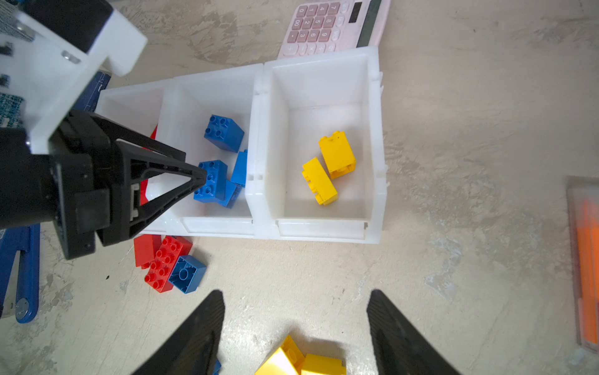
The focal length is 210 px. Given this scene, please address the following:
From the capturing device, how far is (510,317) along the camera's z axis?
0.202m

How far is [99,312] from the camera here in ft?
1.015

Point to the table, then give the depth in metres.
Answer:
(454,162), 0.241 metres

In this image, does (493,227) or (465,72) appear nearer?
(493,227)

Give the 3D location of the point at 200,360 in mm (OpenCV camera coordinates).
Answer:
(-34, 59, 75)

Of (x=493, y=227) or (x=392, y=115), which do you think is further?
(x=392, y=115)

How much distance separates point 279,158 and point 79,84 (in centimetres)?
16.8

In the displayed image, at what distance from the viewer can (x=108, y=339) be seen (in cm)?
29.6

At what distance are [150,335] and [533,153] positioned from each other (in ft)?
1.658

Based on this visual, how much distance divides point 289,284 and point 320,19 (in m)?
0.341

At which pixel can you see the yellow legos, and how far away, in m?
(337,154), 0.240 m

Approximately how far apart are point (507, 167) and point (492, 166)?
1.3 cm

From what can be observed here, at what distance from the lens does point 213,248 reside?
11.40 inches

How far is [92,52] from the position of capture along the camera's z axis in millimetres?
120

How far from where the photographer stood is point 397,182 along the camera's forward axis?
0.824 feet

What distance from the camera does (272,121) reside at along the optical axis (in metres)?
0.227

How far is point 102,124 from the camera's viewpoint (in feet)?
0.556

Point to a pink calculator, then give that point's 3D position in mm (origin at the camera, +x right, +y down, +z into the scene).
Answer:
(334, 26), at (53, -205, 292)

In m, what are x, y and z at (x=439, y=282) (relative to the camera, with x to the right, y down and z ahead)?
(0.151, 0.096, 0.221)
